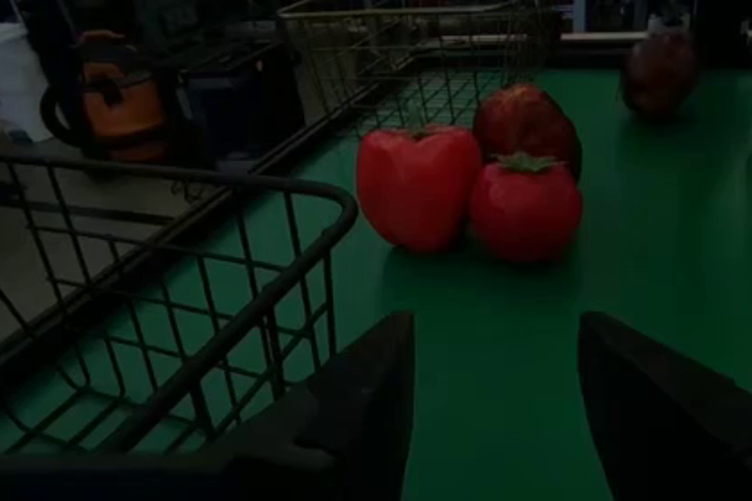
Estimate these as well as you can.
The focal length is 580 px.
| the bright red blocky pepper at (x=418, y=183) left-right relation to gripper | left |
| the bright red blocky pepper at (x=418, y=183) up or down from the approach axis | down |
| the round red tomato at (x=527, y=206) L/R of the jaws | right |
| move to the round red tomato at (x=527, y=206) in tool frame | right: 1.2 inches, down: 1.4 inches, forward: 8.3 inches |
